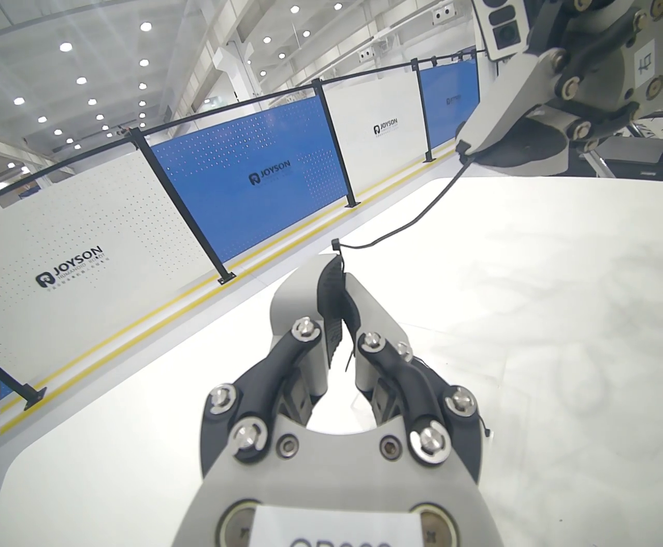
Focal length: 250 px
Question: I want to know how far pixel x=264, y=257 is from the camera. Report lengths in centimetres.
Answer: approx. 218.2 centimetres

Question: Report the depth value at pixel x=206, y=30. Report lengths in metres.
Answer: approx. 3.596 metres

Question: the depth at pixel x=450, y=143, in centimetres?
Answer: approx. 334.6 centimetres

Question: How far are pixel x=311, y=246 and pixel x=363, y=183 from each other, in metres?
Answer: approx. 1.105 metres

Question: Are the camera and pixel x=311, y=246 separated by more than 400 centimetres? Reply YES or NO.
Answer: NO

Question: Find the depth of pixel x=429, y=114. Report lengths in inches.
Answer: approx. 117.5 inches

